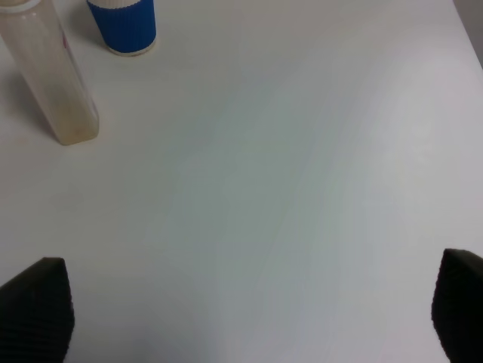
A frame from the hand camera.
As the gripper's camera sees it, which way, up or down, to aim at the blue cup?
up
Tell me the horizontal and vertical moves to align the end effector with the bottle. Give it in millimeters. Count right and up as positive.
(-145, 16)
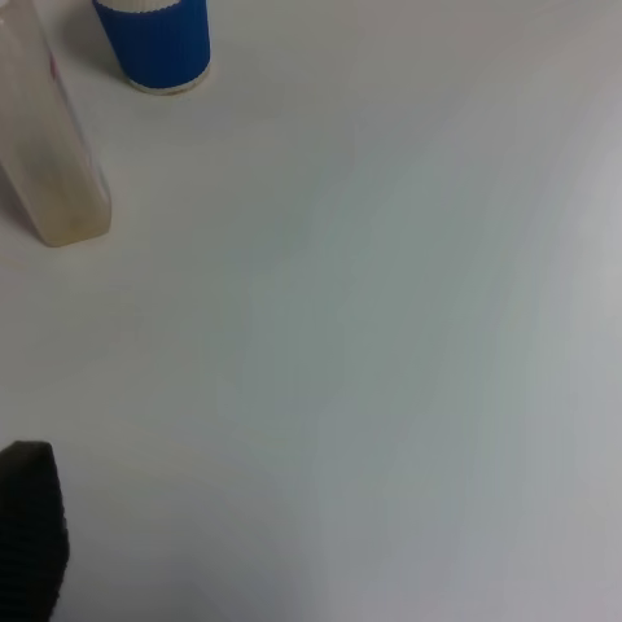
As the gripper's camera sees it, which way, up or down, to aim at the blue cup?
up
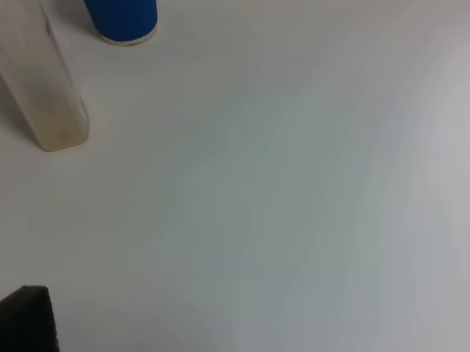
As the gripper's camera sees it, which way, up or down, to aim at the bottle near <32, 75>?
up
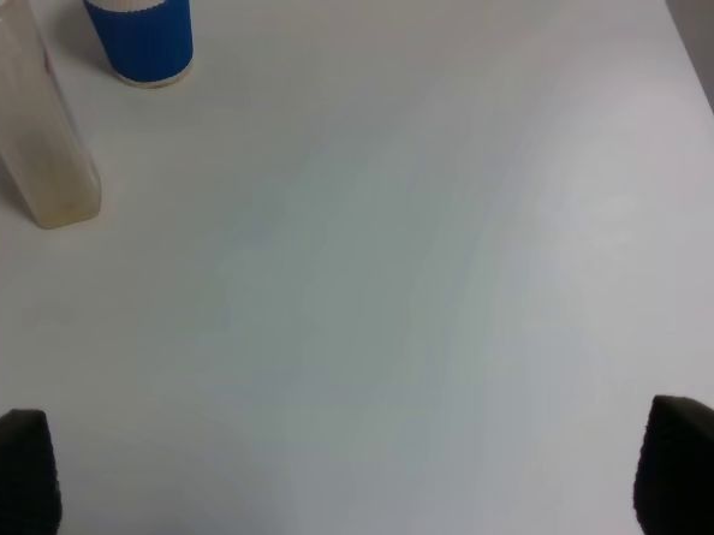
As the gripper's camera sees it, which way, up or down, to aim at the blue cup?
up
